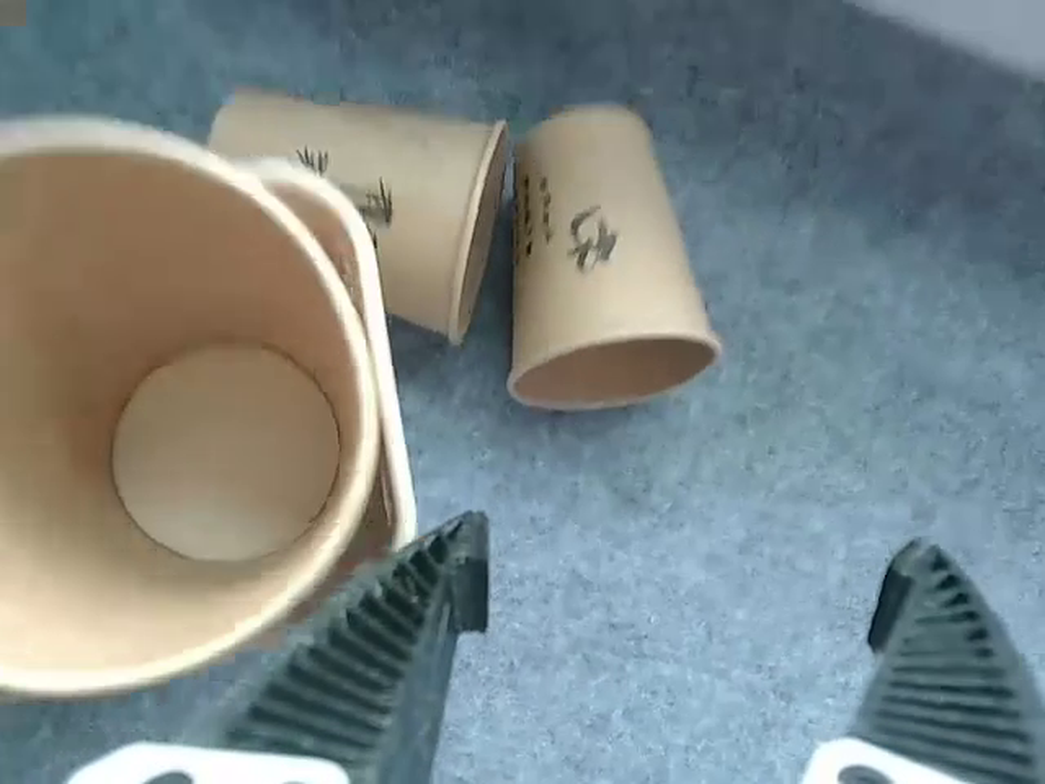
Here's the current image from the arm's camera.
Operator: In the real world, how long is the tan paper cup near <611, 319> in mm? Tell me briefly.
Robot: I'd put the tan paper cup near <611, 319> at 110 mm.
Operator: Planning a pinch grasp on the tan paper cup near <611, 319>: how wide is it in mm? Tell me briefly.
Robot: Somewhere near 59 mm.
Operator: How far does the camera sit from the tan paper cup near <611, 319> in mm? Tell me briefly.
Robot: Around 227 mm.
